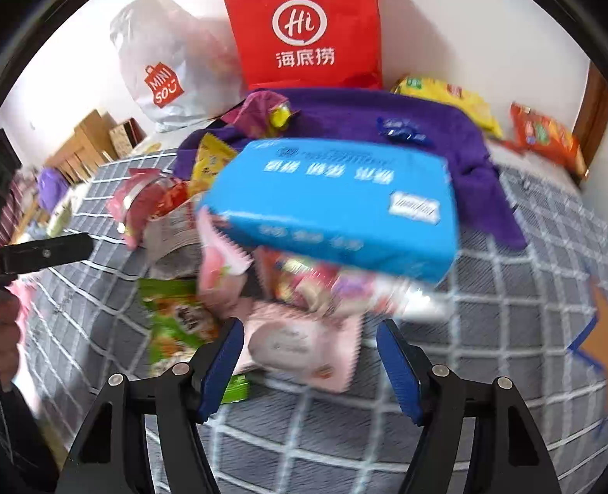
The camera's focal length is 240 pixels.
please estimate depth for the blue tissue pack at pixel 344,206 121 mm
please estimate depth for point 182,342 110 mm
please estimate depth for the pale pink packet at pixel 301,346 119 mm
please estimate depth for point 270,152 158 mm
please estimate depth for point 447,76 300 mm
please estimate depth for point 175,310 111 mm
